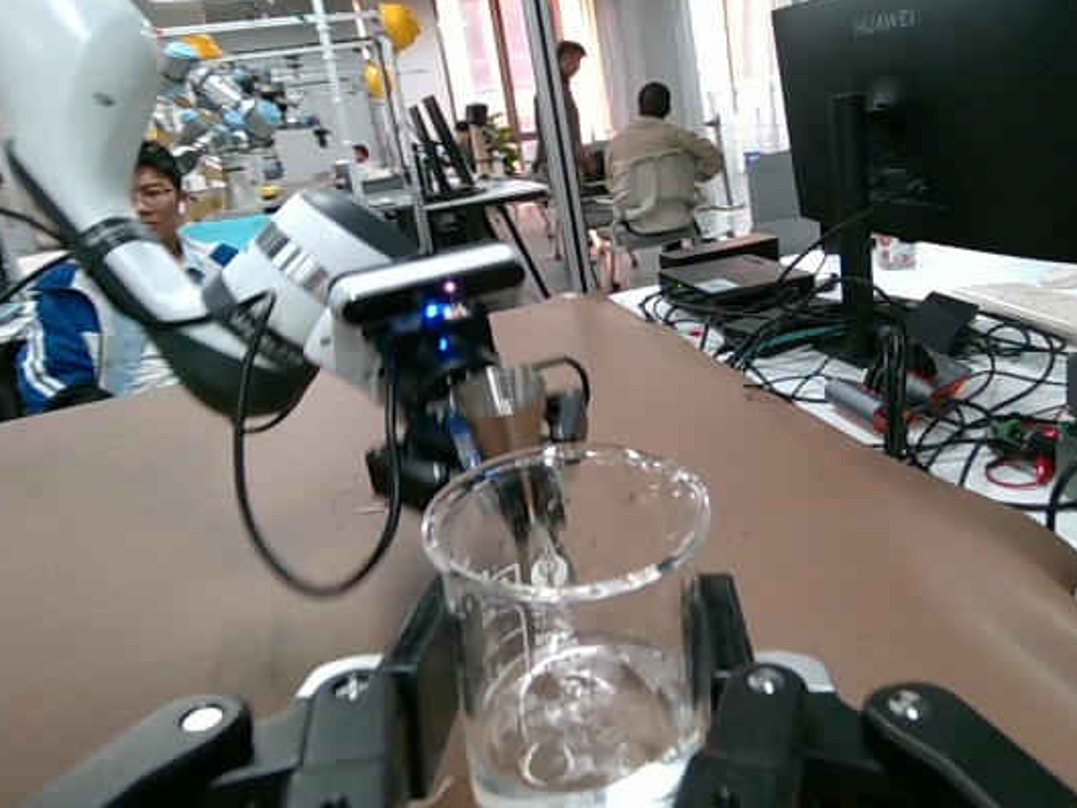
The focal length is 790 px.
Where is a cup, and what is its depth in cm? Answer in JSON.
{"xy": [562, 544], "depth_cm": 16.2}
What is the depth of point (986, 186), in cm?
86.3
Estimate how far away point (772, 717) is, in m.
0.106
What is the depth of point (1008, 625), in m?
0.485
